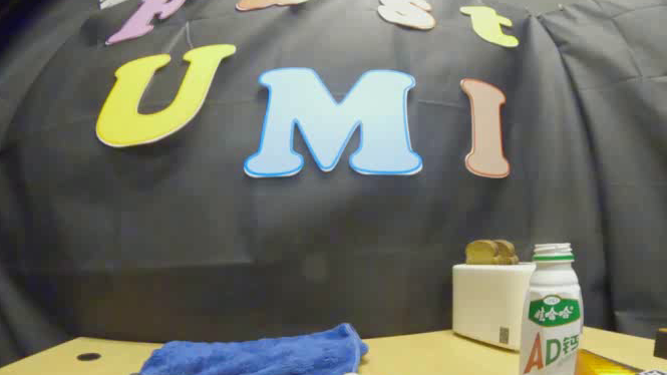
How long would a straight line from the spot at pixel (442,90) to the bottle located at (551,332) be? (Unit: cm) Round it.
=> 80 centimetres
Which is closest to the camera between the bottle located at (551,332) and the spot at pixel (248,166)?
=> The bottle located at (551,332)
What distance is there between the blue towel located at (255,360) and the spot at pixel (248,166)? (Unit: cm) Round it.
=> 47 centimetres
